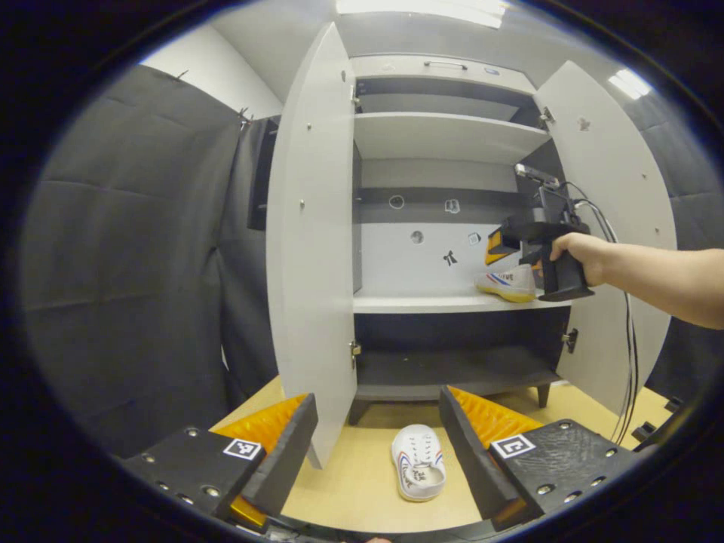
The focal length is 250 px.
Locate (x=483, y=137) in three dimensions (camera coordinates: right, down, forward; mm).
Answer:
(320, -412, 493)

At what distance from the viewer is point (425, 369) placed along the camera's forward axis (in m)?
0.531

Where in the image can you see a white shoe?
(418, 471)

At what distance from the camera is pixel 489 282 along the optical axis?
49.1 cm

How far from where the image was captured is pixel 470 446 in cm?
7.3

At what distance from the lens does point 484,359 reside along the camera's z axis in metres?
0.541

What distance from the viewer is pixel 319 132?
0.256 metres

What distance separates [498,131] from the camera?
449 millimetres

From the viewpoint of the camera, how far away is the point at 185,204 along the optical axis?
0.825 metres

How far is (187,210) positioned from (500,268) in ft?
4.111

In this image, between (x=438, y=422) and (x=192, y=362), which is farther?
(x=192, y=362)

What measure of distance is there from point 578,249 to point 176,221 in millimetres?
1232

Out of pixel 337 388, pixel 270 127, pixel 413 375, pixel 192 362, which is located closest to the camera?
pixel 270 127

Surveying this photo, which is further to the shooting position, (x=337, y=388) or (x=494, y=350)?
(x=494, y=350)

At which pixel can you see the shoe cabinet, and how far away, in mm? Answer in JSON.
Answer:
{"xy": [449, 226], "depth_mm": 663}

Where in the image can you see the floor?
[362, 490]

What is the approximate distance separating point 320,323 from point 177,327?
0.922m

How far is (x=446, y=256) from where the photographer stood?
67.2cm

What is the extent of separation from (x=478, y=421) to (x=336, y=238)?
31.6 centimetres

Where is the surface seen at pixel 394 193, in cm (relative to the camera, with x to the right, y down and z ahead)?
(9.4, -26.7, 68.7)
